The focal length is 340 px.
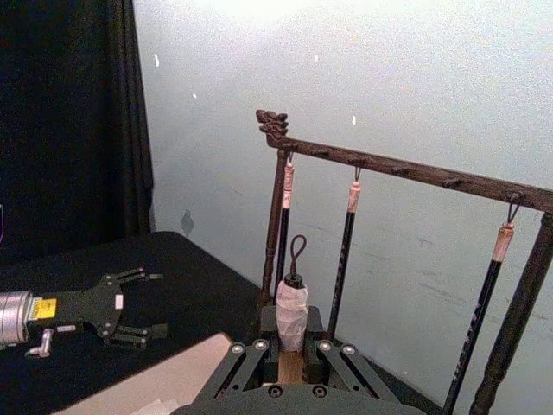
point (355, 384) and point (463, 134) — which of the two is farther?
point (463, 134)

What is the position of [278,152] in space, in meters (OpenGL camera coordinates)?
(0.005, 0.061, -0.379)

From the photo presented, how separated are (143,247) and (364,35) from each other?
2.250ft

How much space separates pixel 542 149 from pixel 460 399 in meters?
0.33

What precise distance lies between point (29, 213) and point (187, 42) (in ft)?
1.91

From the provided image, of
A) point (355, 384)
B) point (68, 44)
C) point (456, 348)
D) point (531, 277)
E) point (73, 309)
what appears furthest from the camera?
point (68, 44)

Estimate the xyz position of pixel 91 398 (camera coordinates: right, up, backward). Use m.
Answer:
(-0.237, -0.246, -0.435)

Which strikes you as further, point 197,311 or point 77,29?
point 77,29

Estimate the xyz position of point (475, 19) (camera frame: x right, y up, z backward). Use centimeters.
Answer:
(21.2, 19.9, -35.5)

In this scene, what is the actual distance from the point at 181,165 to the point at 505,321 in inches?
30.05

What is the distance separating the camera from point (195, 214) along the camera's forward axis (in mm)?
859

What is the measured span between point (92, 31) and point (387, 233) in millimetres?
862

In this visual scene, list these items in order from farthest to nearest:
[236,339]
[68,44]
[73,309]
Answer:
[68,44] → [236,339] → [73,309]

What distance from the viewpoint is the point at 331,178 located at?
1.739 ft

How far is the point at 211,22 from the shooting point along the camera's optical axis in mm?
669

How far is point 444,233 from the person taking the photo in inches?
16.50

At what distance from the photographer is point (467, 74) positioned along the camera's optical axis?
14.53 inches

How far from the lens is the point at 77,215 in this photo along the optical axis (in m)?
0.93

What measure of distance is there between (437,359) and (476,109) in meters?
0.32

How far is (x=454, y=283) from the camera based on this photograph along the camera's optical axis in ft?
1.38

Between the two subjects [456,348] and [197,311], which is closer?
[456,348]

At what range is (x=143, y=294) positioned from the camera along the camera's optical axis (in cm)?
66.1

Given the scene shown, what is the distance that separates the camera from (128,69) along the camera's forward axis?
2.941 feet
